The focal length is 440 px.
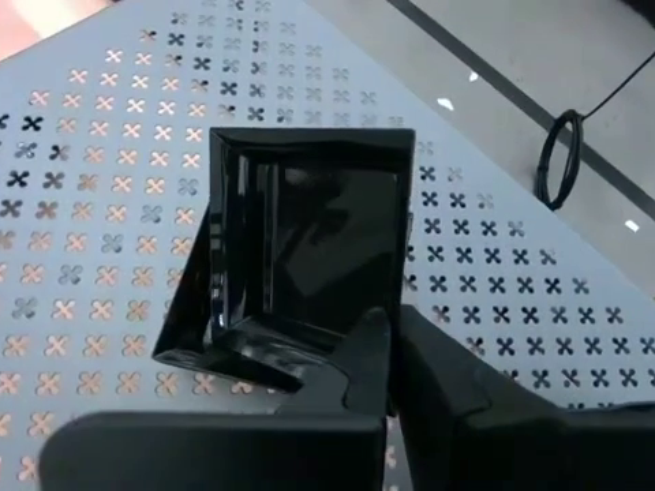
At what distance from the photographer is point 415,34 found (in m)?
1.550

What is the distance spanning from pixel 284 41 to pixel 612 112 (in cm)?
172.4

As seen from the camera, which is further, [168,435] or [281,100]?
[281,100]

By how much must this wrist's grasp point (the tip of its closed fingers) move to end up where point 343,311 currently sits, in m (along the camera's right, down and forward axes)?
(-0.010, 0.000, 0.017)

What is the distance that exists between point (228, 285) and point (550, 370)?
114 millimetres

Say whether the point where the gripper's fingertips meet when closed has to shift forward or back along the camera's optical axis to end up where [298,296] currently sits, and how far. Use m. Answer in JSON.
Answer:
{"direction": "forward", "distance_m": 0.023}

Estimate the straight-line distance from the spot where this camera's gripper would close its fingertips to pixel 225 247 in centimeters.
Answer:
5.0

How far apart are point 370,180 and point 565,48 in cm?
187.7

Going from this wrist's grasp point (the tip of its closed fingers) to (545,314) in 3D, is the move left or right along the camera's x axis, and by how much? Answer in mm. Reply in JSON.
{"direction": "right", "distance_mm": 66}

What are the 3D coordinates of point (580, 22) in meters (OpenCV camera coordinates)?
(0.983, -0.866, 1.672)

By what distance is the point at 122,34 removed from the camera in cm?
18.0

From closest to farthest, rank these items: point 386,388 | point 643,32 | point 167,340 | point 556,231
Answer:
1. point 386,388
2. point 167,340
3. point 556,231
4. point 643,32

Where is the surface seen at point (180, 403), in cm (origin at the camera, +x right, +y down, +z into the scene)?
(-4.4, 4.7, 13.3)

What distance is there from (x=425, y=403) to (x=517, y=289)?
0.104 meters

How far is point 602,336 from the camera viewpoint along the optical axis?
6.23 inches

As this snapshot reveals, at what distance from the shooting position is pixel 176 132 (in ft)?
0.550

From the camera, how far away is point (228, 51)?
183mm

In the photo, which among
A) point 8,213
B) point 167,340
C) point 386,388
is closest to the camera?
point 386,388

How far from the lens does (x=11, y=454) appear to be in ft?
0.407

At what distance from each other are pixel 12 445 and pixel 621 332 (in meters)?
0.202

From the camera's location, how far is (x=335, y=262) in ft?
0.411

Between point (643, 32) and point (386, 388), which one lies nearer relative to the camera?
point (386, 388)

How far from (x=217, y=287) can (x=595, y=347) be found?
0.135 metres

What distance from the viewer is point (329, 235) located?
0.410 ft

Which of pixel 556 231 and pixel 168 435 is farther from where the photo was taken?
pixel 556 231

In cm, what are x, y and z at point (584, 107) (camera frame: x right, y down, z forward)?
(90.5, -48.7, 151.6)

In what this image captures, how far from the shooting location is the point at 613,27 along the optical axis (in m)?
1.683
